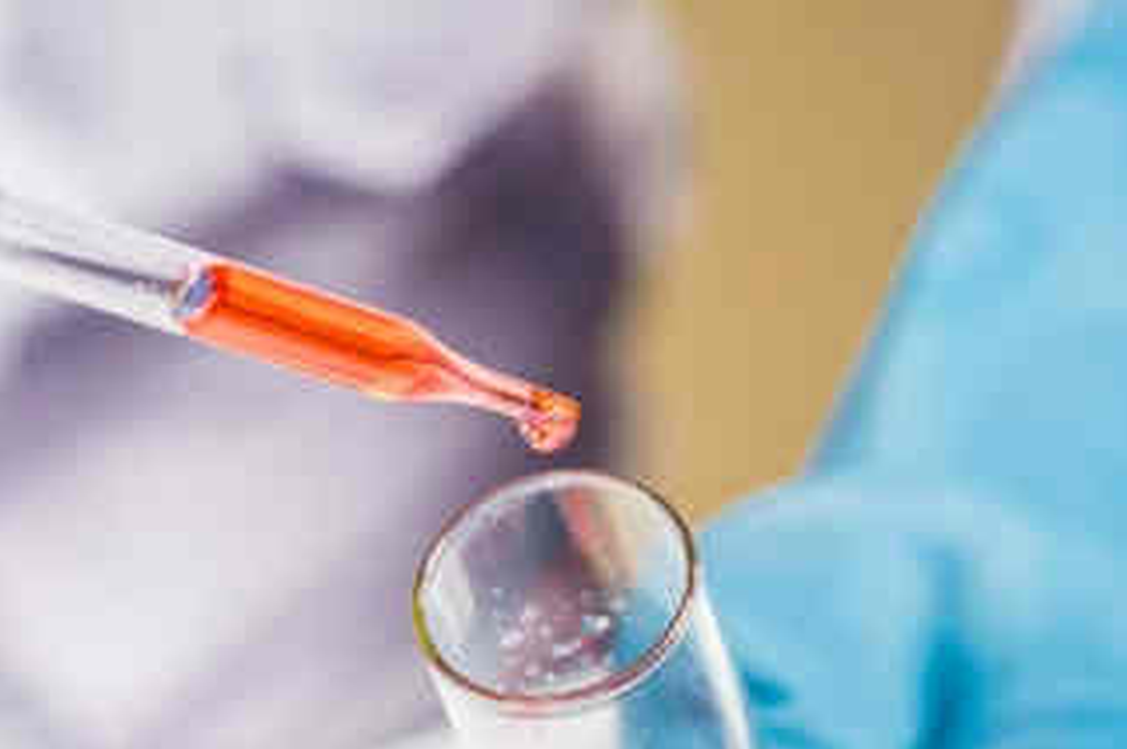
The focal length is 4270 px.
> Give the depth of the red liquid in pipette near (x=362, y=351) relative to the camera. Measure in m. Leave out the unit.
0.376
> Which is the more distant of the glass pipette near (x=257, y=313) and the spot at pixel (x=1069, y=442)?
spot at pixel (x=1069, y=442)
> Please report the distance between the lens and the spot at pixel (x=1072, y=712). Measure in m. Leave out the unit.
0.448
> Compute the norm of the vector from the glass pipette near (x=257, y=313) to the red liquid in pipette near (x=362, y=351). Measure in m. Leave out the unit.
0.010
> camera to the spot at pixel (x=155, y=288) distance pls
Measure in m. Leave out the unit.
0.373
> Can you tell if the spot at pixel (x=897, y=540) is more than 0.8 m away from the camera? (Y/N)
N
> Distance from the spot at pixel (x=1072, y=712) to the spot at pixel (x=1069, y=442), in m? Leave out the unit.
0.076
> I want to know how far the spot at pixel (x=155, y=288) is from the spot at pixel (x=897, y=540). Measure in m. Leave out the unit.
0.131
